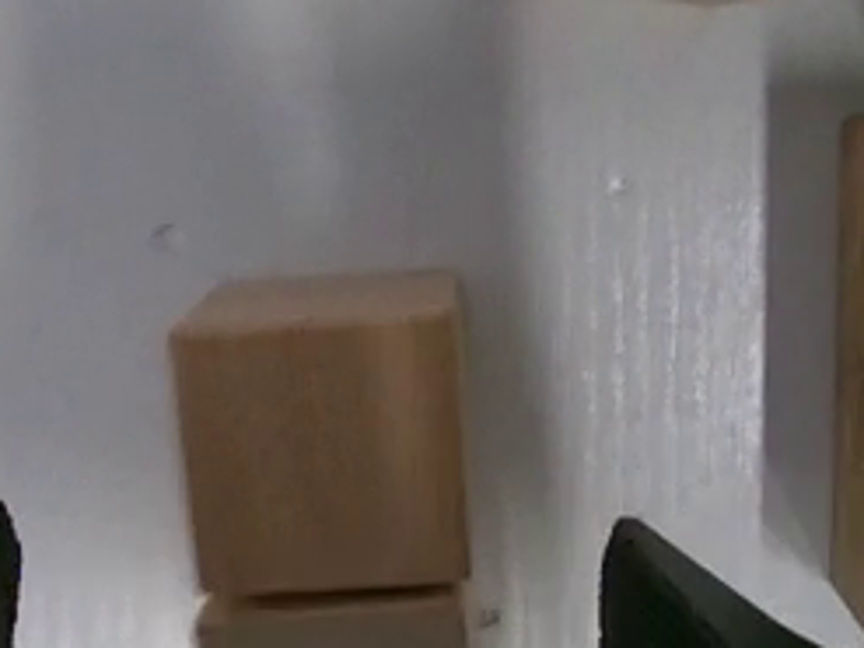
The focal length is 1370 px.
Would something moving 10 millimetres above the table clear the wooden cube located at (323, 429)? no
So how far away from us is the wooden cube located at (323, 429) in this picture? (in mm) about 141 millimetres
